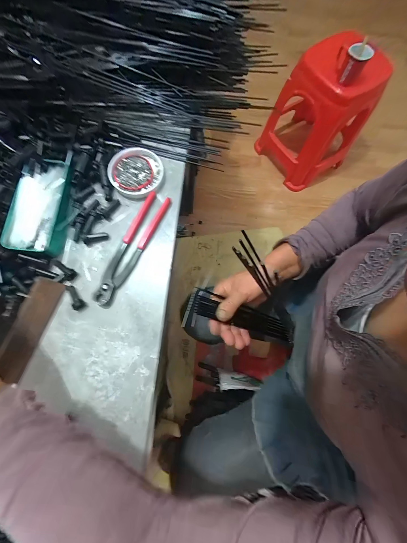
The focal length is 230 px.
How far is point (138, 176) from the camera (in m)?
0.378
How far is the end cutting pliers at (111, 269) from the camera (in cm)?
35.7
